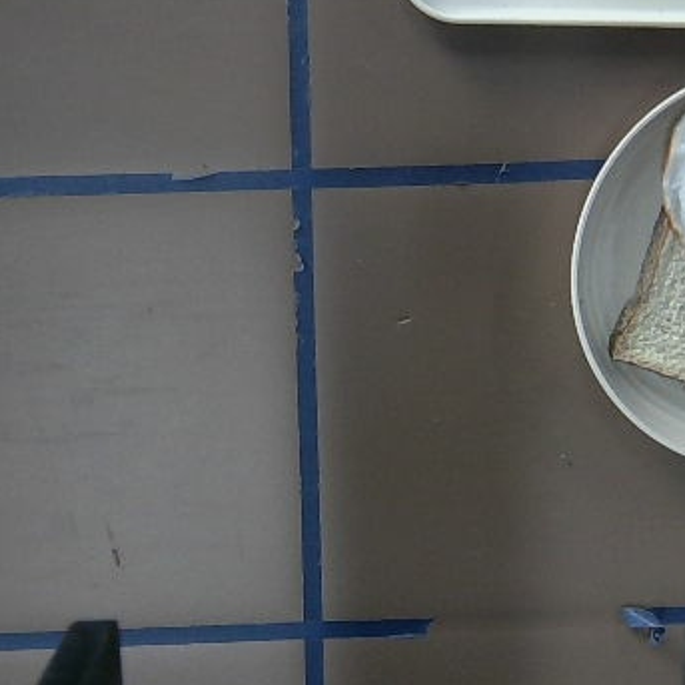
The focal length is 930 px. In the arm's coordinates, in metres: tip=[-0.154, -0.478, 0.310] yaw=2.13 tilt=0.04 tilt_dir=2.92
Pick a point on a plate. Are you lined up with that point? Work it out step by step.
Plate: pixel (602, 228)
Going straight down, the gripper lands at: (335, 370)
Error right in the picture ≈ 0.133 m
Error up in the picture ≈ 0.070 m
Picture right, in the arm's axes = (cos(yaw), sin(yaw)) = (cos(2.13), sin(2.13)) = (-0.531, 0.848)
Picture up, in the arm's axes = (-sin(yaw), cos(yaw)) = (-0.848, -0.531)
Move = error right × picture right + error up × picture up = 0.133 × (-0.531, 0.848) + 0.070 × (-0.848, -0.531) = (-0.130, 0.076) m
Target = tip + move = (-0.154, -0.478) + (-0.130, 0.076) = (-0.284, -0.402) m
Length of the move = √((-0.130)² + 0.076²) = 0.151 m
Lined up (within 0.02 m)? 0.151 ≥ 0.02, so no
